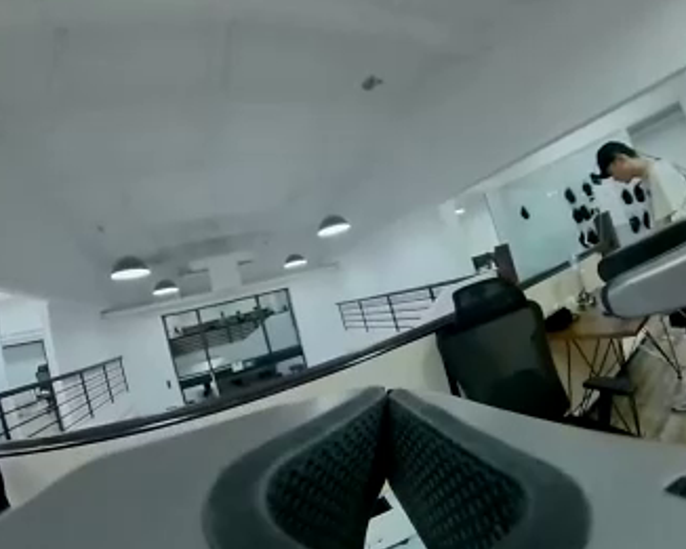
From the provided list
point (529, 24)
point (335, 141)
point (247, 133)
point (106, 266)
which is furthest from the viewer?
point (106, 266)

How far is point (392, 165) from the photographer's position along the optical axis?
5.03 metres

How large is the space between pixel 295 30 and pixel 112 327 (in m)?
6.78

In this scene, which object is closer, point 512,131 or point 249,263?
point 512,131

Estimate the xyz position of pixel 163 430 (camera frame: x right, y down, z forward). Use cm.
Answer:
(-59.2, 51.7, 95.6)

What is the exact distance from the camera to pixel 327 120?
4000 millimetres

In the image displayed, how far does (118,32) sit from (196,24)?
0.65 m

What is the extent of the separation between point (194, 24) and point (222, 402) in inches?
109.20

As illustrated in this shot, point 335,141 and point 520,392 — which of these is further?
point 335,141

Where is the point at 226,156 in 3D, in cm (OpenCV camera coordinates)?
(-167.0, -161.6, 419.3)

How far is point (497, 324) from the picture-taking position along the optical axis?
51.90 inches

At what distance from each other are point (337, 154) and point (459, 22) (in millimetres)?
2810

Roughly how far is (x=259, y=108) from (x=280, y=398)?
3.38 m

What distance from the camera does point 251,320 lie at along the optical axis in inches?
261.72

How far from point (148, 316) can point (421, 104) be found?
6797mm

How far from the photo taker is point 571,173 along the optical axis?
13.738 ft

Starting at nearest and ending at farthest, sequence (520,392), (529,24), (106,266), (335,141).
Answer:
(520,392)
(529,24)
(335,141)
(106,266)

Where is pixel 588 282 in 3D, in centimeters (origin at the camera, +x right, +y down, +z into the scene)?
(167.8, 10.0, 183.0)

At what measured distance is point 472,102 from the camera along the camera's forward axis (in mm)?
3327

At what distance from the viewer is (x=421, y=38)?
2751 mm

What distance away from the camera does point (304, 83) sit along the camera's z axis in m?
3.15

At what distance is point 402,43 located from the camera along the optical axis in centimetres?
277.6

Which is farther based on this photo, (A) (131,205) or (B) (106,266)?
(B) (106,266)
